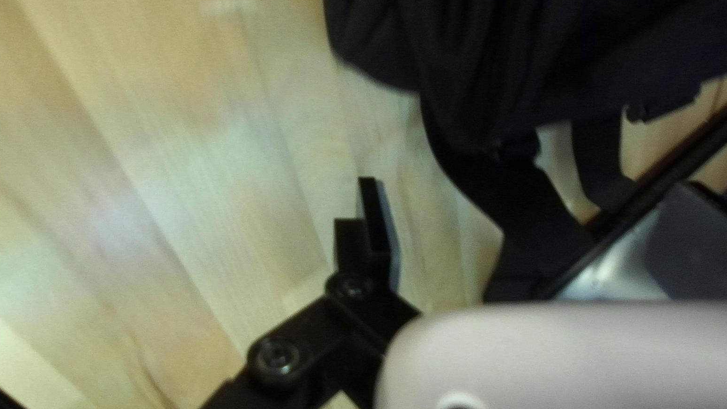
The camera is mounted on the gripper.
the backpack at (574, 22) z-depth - 13.8cm
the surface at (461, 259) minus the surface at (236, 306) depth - 9.9cm
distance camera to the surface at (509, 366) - 7.3cm
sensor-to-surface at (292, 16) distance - 16.7cm
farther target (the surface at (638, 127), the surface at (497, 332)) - The surface at (638, 127)
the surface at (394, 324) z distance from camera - 9.6cm
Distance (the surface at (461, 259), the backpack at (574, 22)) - 18.9cm
